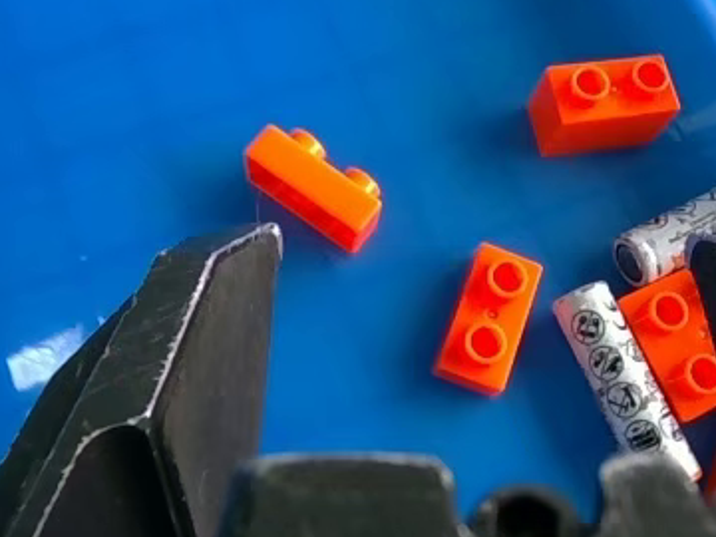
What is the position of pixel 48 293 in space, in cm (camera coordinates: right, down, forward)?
(-6.3, 0.5, 16.8)

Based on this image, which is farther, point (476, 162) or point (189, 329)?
point (476, 162)

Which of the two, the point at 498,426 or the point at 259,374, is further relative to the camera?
the point at 498,426

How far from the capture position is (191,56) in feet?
0.620

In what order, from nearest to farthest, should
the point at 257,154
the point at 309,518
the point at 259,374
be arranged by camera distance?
1. the point at 309,518
2. the point at 259,374
3. the point at 257,154

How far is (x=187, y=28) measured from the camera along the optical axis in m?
0.191

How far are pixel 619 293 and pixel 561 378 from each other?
25mm

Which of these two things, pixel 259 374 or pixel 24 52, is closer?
pixel 259 374

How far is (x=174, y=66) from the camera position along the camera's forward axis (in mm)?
188

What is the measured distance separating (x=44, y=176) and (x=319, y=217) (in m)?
0.061

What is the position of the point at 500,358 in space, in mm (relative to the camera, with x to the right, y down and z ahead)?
(30, 19, 161)

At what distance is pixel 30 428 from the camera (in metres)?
0.063

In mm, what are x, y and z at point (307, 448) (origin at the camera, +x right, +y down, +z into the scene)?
(-10, 36, 162)

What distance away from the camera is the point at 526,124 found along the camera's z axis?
19.0 cm

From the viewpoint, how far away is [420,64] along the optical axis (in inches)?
7.61

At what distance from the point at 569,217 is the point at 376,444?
0.229 ft

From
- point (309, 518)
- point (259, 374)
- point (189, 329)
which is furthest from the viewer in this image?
point (259, 374)

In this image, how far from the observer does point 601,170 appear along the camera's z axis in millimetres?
188

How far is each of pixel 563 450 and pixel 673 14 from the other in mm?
122

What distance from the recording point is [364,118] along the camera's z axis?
0.615 feet

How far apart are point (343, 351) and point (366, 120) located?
0.184 feet

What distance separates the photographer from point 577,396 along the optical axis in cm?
17.1

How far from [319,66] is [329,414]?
83mm
